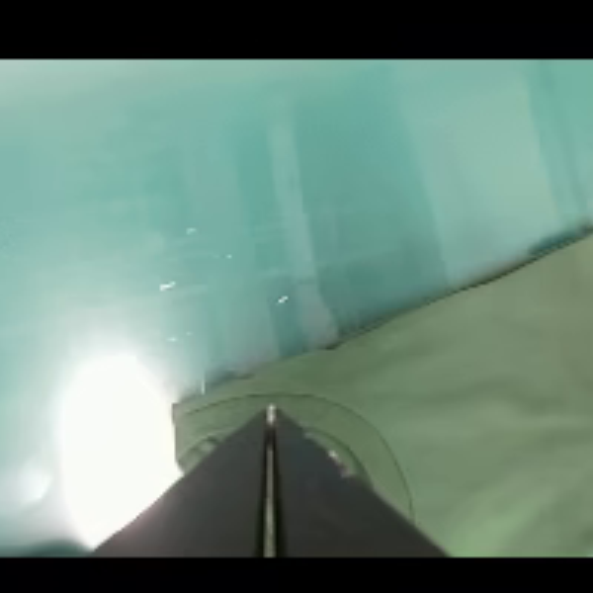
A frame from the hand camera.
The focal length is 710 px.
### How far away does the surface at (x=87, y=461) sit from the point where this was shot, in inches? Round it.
around 18 inches

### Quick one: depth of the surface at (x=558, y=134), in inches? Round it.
around 21 inches

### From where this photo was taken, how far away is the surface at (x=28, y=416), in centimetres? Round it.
around 47 centimetres

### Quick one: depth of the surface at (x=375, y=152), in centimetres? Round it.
around 51 centimetres

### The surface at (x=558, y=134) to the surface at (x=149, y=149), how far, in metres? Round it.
around 0.29 metres

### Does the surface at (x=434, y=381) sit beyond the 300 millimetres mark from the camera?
yes

